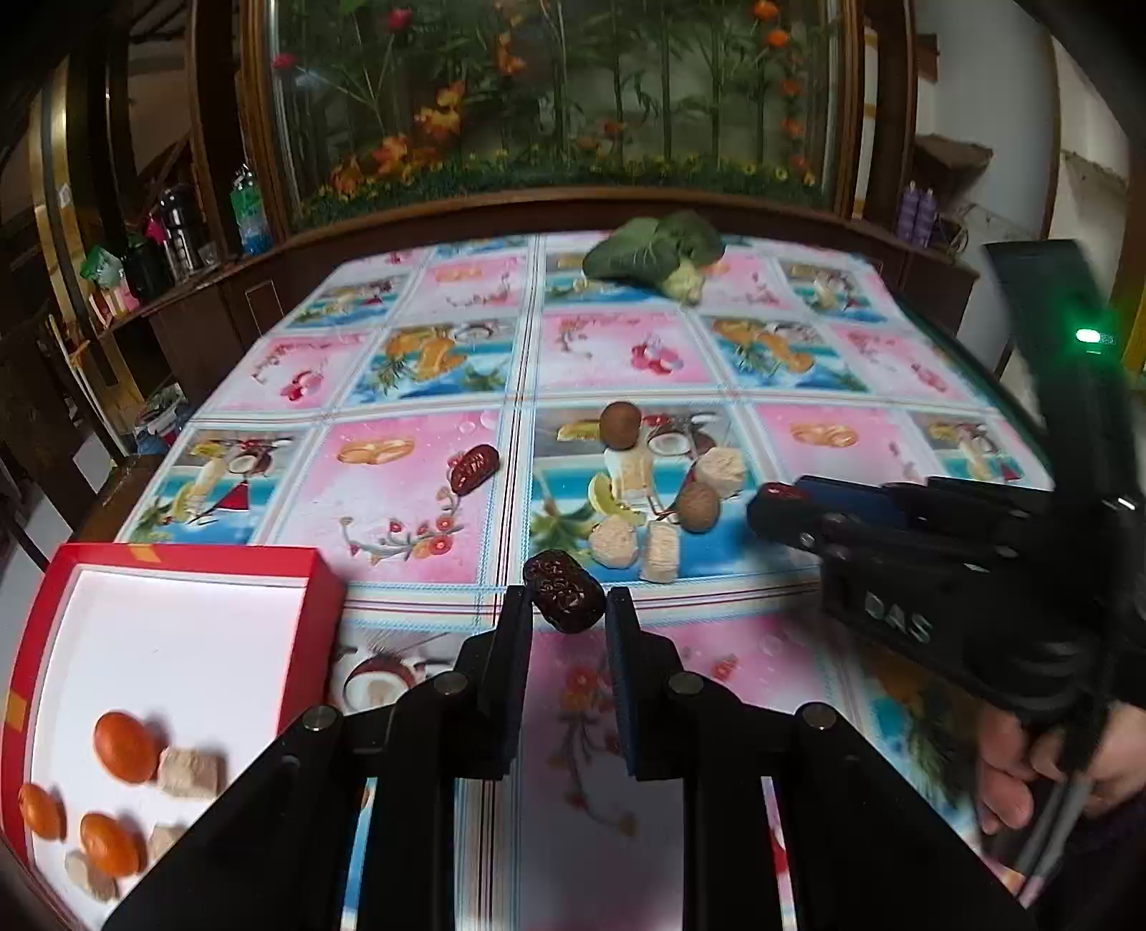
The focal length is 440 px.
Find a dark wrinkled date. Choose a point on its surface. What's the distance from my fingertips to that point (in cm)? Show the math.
Where the fingertips would meet: pixel (567, 599), depth ≈ 13.1 cm
Dark wrinkled date: pixel (562, 591), depth ≈ 12.0 cm
Ahead = object depth - fingertip depth = 12.0 - 13.1 = -1.1 cm
Right of the fingertips ≈ -0.1 cm
Down from the fingertips ≈ -0.5 cm
Total distance = √(ahead² + right² + down²) = √((-1.1)² + (-0.1)² + (-0.5)²) = 1.2 cm
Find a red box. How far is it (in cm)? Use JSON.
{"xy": [316, 572], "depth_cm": 15.7}
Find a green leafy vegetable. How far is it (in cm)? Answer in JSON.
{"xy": [659, 250], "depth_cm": 37.6}
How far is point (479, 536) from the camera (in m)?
0.211
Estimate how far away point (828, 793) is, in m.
0.045
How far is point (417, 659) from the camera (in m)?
0.165
